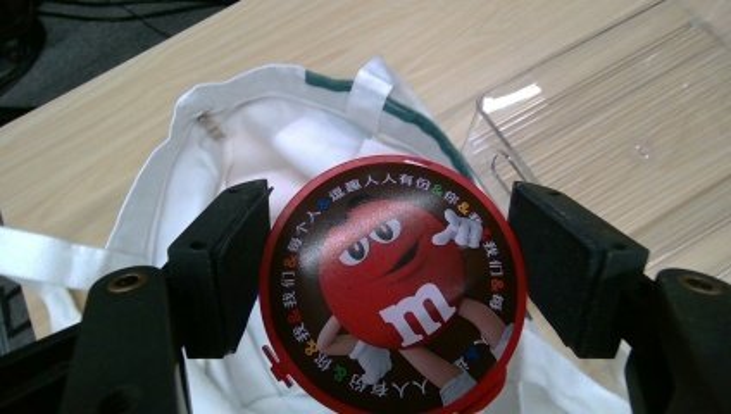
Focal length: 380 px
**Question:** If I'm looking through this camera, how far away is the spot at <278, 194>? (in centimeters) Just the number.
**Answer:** 28.5

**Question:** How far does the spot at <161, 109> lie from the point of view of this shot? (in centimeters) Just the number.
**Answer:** 34.9

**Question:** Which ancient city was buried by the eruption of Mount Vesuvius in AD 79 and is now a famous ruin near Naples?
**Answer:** Pompeii

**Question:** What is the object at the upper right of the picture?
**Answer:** It is a clear plastic tray or container.

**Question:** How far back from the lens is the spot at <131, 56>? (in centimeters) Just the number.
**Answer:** 115.4

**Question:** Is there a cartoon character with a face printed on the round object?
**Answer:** Yes, a cartoon character with a face is printed on it.

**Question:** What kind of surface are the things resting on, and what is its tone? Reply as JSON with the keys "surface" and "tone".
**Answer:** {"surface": "wood-grain tabletop", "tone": "light"}

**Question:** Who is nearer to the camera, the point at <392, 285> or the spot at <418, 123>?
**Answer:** point at <392, 285>

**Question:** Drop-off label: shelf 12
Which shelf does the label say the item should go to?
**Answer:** Shelf 12

